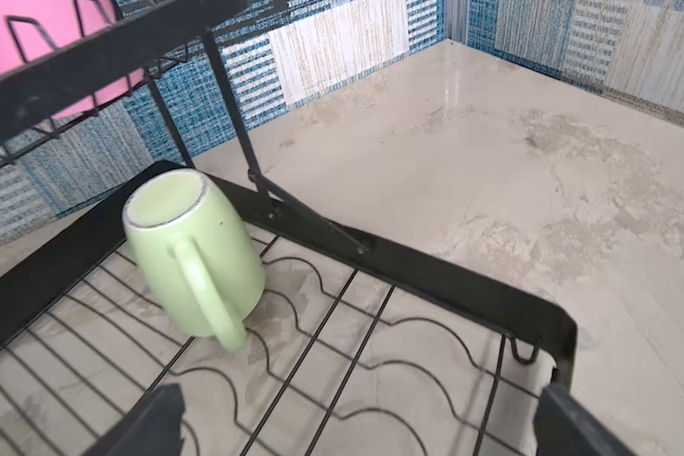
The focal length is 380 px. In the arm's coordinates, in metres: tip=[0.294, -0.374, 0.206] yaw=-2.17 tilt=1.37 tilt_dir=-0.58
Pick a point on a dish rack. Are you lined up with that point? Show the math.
Dish rack: pixel (334, 435)
Going straight down, the gripper lands: below the picture
Error right in the picture ≈ -0.038 m
Error up in the picture ≈ 0.060 m
Picture right, in the arm's axes = (cos(yaw), sin(yaw)) = (cos(-2.17), sin(-2.17)) = (-0.564, -0.826)
Picture up, in the arm's axes = (-sin(yaw), cos(yaw)) = (0.826, -0.564)
Move = error right × picture right + error up × picture up = -0.038 × (-0.564, -0.826) + 0.060 × (0.826, -0.564) = (0.071, -0.002) m
Target = tip + move = (0.294, -0.374) + (0.071, -0.002) = (0.365, -0.376) m
Distance to move = √(0.071² + (-0.002)²) = 0.071 m
Lined up (within 0.02 m)? 0.071 ≥ 0.02, so no
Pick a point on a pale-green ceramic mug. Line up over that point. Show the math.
Pale-green ceramic mug: pixel (197, 259)
Going straight down, the gripper lands: below the picture
Error right in the picture ≈ -0.116 m
Error up in the picture ≈ 0.125 m
Picture right, in the arm's axes = (cos(yaw), sin(yaw)) = (cos(-2.17), sin(-2.17)) = (-0.564, -0.826)
Picture up, in the arm's axes = (-sin(yaw), cos(yaw)) = (0.826, -0.564)
Move = error right × picture right + error up × picture up = -0.116 × (-0.564, -0.826) + 0.125 × (0.826, -0.564) = (0.169, 0.025) m
Target = tip + move = (0.294, -0.374) + (0.169, 0.025) = (0.463, -0.349) m
Distance to move = √(0.169² + 0.025²) = 0.171 m
Lined up to begin with (within 0.02 m)? 0.171 ≥ 0.02, so no
